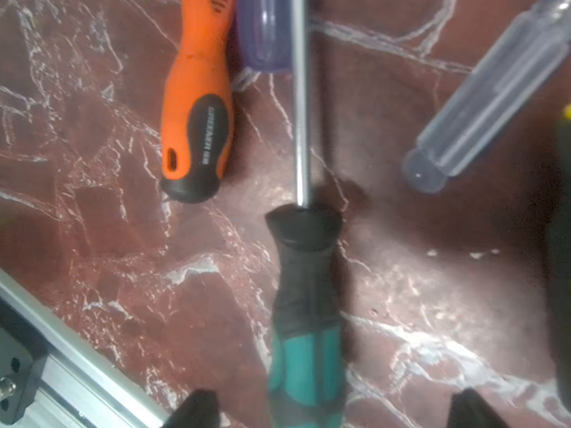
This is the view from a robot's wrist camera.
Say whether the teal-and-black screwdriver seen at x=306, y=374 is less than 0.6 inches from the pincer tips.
No
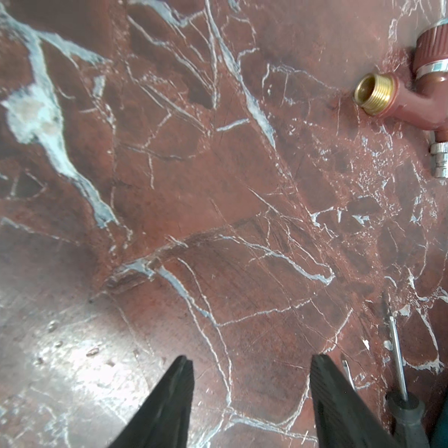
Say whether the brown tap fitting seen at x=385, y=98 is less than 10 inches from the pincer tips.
Yes
